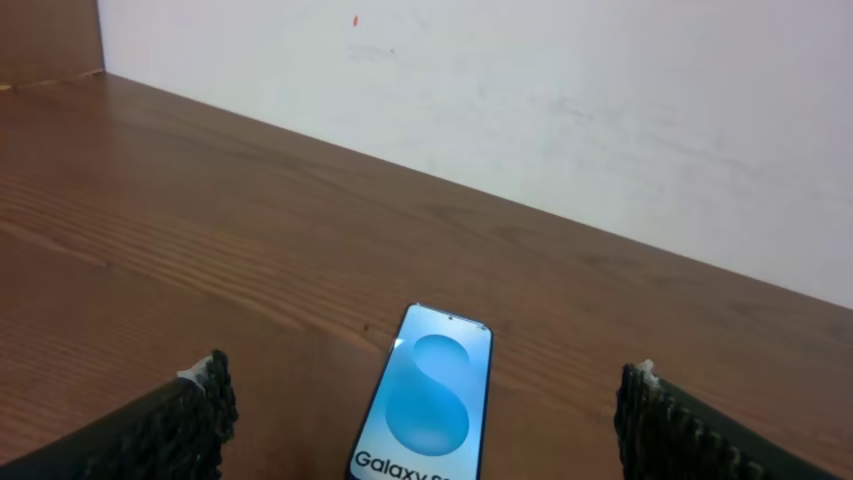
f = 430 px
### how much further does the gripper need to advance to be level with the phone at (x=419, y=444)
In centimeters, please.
10.7 cm

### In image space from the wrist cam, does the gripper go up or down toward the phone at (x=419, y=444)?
Down

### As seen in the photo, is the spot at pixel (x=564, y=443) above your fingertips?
No

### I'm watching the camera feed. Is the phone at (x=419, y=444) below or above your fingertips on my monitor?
Below

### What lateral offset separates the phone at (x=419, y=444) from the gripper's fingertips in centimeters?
Left: 0.6 cm

